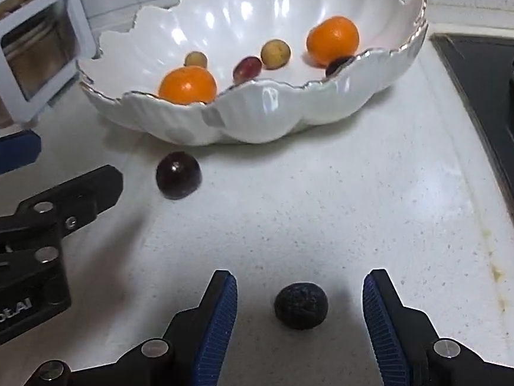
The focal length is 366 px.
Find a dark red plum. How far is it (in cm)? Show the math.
Pixel: (177, 175)
Endpoints: (163, 157), (192, 194)
Size in pixels = √((192 - 163)² + (194 - 157)²) = 47 px
Real size ≈ 2.8 cm
Depth = focal length × real size / size in pixels = 366 × 2.8 / 47 = 21.8 cm
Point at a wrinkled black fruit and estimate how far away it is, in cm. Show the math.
Pixel: (301, 304)
Endpoints: (272, 307), (328, 307)
Size in pixels = 328 - 272 = 56 px
Real size ≈ 2.4 cm
Depth = focal length × real size / size in pixels = 366 × 2.4 / 56 = 15.7 cm
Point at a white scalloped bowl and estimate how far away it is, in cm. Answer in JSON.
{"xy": [271, 117], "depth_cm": 19.0}
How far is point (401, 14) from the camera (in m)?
0.278
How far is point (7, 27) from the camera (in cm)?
27.0
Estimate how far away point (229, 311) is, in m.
0.108
